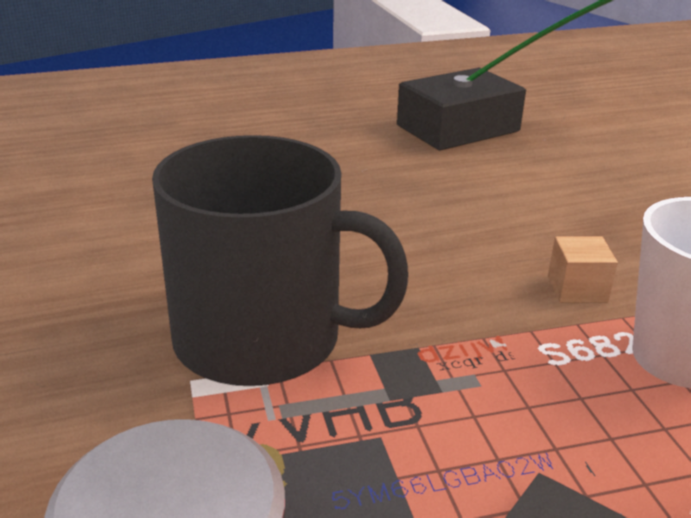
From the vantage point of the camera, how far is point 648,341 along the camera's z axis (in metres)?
0.393

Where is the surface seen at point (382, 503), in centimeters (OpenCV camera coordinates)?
(1.5, 10.1, 32.6)

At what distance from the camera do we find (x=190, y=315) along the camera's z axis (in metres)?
0.374

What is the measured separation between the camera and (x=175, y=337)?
0.396 m

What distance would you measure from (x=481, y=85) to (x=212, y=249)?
372 mm

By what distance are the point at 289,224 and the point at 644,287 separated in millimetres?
177

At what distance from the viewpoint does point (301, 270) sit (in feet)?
1.186

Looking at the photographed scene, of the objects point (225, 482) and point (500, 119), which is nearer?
point (225, 482)

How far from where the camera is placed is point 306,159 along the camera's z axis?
1.329 ft

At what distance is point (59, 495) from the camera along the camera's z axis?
282mm

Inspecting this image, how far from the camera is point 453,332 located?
1.409 ft

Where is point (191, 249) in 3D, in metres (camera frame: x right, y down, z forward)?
(-0.069, -0.004, 0.352)

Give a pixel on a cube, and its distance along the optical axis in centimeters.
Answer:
(581, 269), 44.4 centimeters

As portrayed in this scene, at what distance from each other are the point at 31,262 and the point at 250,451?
0.248 metres

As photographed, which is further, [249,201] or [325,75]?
[325,75]

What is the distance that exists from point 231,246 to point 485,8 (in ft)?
12.867

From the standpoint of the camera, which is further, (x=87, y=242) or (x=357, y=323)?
(x=87, y=242)

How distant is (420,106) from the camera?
24.93 inches
